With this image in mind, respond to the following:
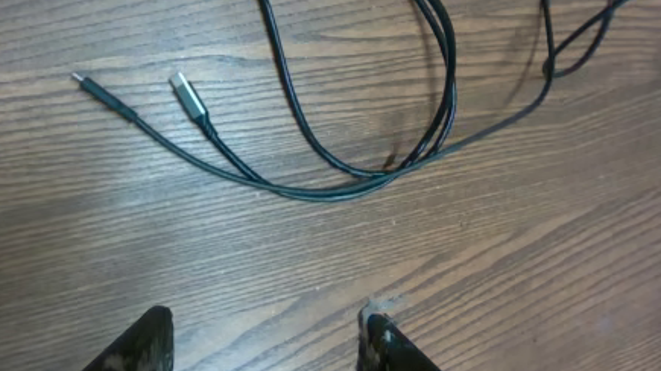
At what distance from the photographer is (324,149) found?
0.321m

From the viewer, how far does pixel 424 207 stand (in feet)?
1.168

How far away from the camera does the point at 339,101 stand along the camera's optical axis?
0.326m

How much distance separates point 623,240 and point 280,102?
317 millimetres

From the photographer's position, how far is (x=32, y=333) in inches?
10.00

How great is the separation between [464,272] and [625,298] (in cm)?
16.5

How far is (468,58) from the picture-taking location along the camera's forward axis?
0.367 m

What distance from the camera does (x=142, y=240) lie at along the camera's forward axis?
10.88 inches

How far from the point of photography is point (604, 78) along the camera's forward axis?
424 mm

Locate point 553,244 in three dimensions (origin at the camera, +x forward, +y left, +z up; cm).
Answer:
(40.6, -17.2, -4.5)

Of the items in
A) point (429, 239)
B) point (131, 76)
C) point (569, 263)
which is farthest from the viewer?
point (569, 263)

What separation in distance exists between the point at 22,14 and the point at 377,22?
21.9 centimetres

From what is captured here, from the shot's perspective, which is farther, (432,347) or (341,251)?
(432,347)

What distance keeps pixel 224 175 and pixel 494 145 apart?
205 mm

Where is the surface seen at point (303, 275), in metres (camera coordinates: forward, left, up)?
(0.319, 0.018, -0.057)

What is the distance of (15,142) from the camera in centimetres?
24.6

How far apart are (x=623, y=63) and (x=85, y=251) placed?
17.23 inches

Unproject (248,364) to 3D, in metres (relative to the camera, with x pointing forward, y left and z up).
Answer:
(0.306, 0.051, -0.110)

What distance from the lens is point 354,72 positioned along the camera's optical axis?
329mm

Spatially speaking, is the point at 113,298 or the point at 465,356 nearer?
the point at 113,298

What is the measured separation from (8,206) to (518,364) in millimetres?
367

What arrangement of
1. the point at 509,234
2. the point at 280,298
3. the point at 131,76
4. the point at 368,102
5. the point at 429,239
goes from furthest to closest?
the point at 509,234, the point at 429,239, the point at 368,102, the point at 280,298, the point at 131,76

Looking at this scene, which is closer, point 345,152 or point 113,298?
point 113,298
